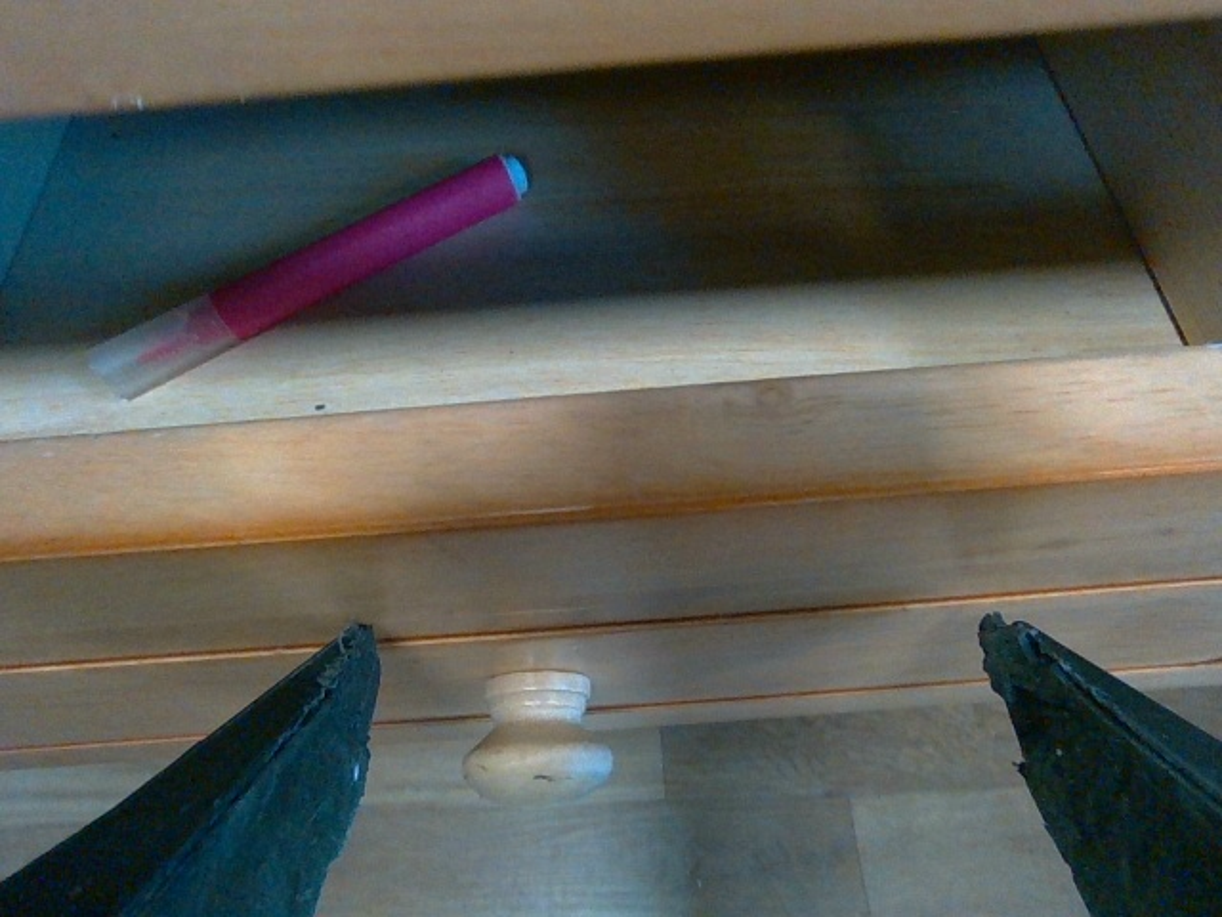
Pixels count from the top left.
What's the depth of the drawer in this frame, in cm?
~8 cm

What's the depth of the pink marker in this frame, in cm?
~20 cm

What's the depth of the round pale knob in this frame, in cm?
~11 cm

In the real world, how long is the pink marker, in cm?
~13 cm

